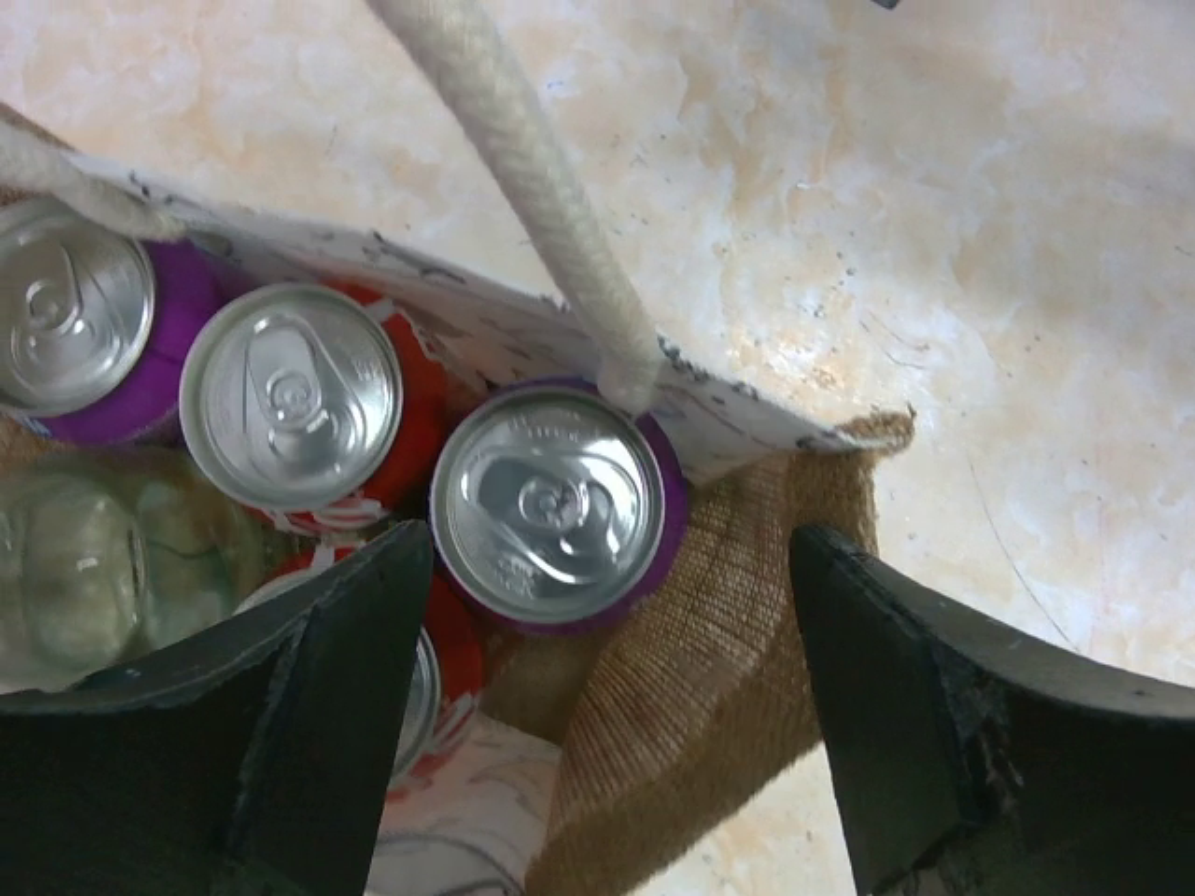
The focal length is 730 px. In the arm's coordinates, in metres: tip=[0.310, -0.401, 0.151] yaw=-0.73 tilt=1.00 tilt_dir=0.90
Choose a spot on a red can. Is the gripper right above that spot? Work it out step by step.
Red can: at (292, 396)
Where the gripper would land: (619, 543)
Offset right in the image ≈ -0.077 m
Offset up in the image ≈ 0.033 m
Image right, in the arm's axes = (cos(yaw), sin(yaw)) = (cos(-0.73), sin(-0.73)) = (0.745, -0.667)
Image up, in the arm's axes = (-sin(yaw), cos(yaw)) = (0.667, 0.745)
Move = offset right * image right + offset up * image up = -0.077 * (0.745, -0.667) + 0.033 * (0.667, 0.745) = (-0.035, 0.076) m
Goal = tip + move = (0.310, -0.401) + (-0.035, 0.076) = (0.275, -0.325) m
Length of the move = sqrt((-0.035)^2 + 0.076^2) = 0.084 m
Lined up (within 0.02 m)? 0.084 >= 0.02, so no
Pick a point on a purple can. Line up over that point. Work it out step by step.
Purple can: at (548, 504)
Where the gripper would land: (619, 543)
Offset right in the image ≈ -0.017 m
Offset up in the image ≈ 0.008 m
Image right, in the arm's axes = (cos(yaw), sin(yaw)) = (cos(-0.73), sin(-0.73)) = (0.745, -0.667)
Image up, in the arm's axes = (-sin(yaw), cos(yaw)) = (0.667, 0.745)
Move = offset right * image right + offset up * image up = -0.017 * (0.745, -0.667) + 0.008 * (0.667, 0.745) = (-0.007, 0.017) m
Goal = tip + move = (0.310, -0.401) + (-0.007, 0.017) = (0.303, -0.384) m
Length of the move = sqrt((-0.007)^2 + 0.017^2) = 0.018 m
Lined up to begin with (within 0.02 m)? 0.018 < 0.02, so yes
